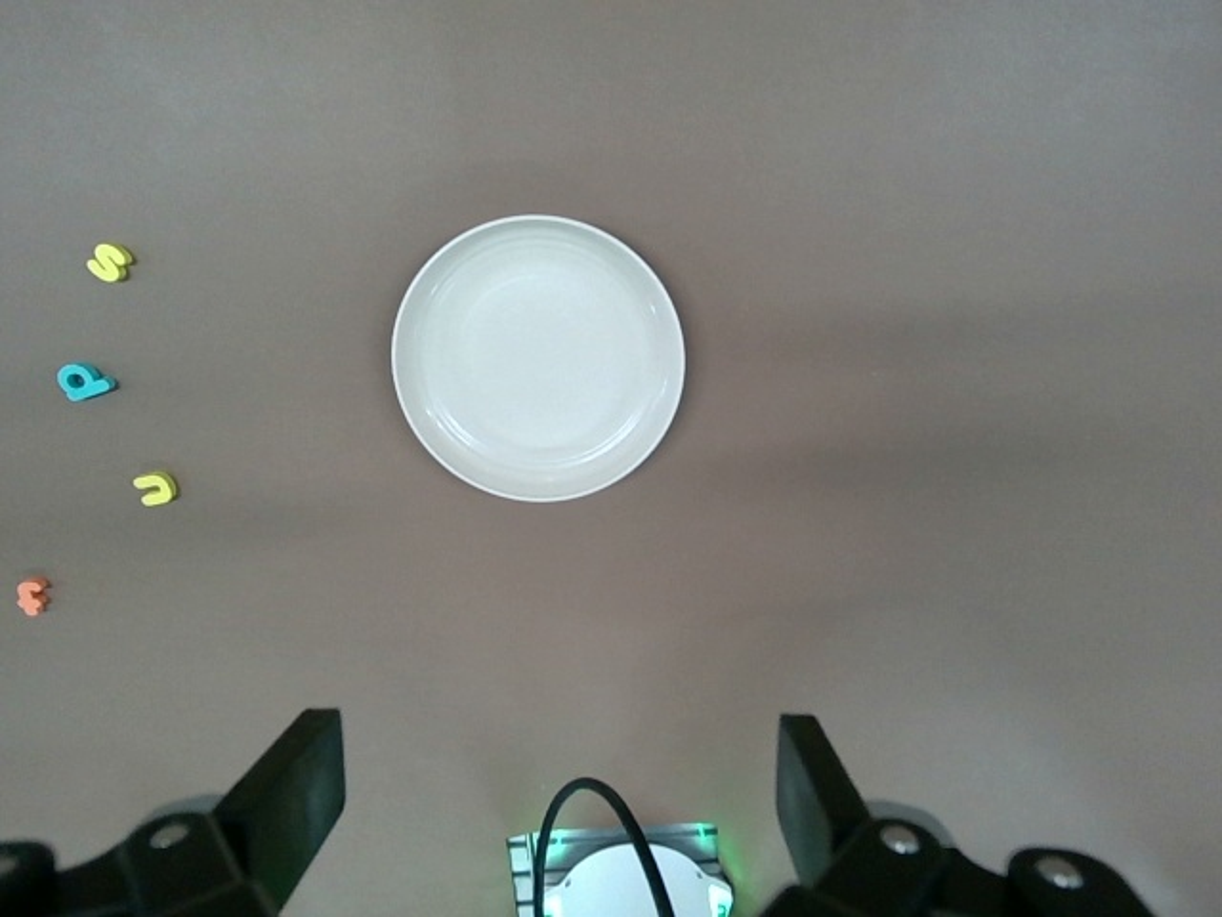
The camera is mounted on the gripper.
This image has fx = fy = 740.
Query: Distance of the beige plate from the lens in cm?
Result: 52.2
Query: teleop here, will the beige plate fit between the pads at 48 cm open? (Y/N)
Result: Y.
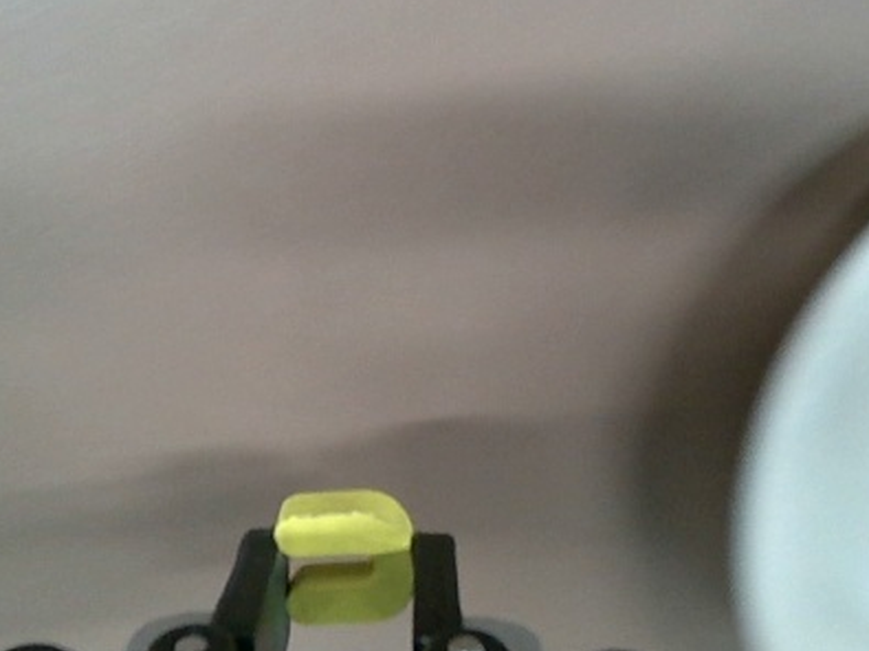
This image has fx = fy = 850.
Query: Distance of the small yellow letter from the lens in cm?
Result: 14.8
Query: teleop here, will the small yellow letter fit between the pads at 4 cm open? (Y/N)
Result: Y.
